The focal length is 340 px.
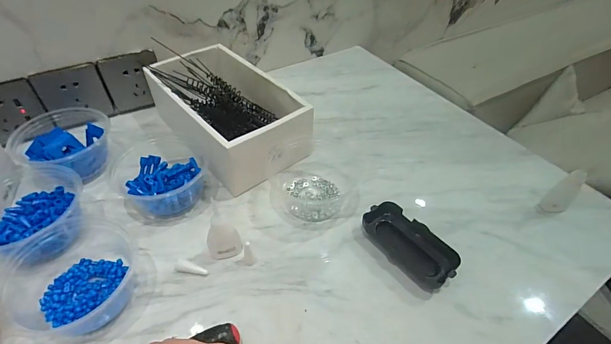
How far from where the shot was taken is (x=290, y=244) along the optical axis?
399 mm

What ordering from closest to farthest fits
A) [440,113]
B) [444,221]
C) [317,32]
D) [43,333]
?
[43,333], [444,221], [440,113], [317,32]

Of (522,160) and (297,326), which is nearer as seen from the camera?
(297,326)

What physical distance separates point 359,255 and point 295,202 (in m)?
0.104

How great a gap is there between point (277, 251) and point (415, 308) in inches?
6.27

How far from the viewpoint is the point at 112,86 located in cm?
52.5

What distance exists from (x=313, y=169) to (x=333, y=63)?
1.035 ft

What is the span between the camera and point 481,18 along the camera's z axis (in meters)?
0.948

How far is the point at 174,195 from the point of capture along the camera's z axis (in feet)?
1.297

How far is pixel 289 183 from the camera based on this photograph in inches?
18.01

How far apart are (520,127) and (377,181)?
0.617 m

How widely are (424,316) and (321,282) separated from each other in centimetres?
11.0

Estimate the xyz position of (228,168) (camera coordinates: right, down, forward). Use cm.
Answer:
(-10.3, -0.5, 44.6)

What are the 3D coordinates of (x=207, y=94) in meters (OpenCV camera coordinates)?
(-0.147, -0.115, 0.502)

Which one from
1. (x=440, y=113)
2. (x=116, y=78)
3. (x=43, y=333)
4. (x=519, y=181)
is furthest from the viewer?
(x=440, y=113)

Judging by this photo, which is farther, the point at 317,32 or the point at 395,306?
the point at 317,32

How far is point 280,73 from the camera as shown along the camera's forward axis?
0.660 meters

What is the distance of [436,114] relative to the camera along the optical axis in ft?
1.871

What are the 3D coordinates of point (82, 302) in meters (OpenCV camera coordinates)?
(-0.220, 0.129, 0.332)

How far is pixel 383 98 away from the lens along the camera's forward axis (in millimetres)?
596

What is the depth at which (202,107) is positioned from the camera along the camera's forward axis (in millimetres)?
482

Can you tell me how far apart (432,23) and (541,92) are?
1.099 feet
